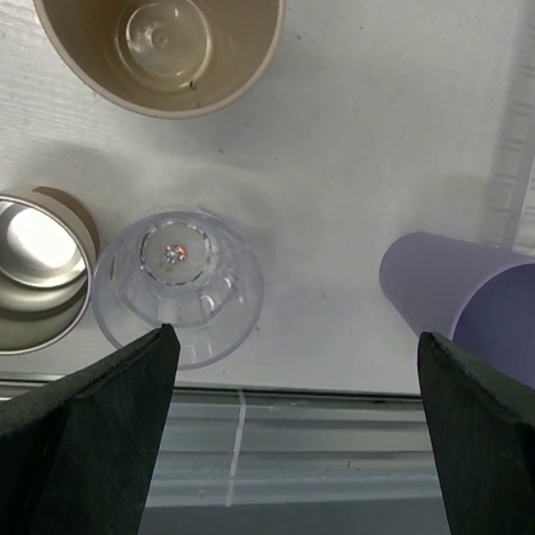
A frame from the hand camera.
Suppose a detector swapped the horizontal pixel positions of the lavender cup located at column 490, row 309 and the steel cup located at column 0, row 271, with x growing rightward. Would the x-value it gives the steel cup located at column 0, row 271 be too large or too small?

too large

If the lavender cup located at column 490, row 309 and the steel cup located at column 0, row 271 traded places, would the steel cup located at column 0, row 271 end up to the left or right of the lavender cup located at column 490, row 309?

right

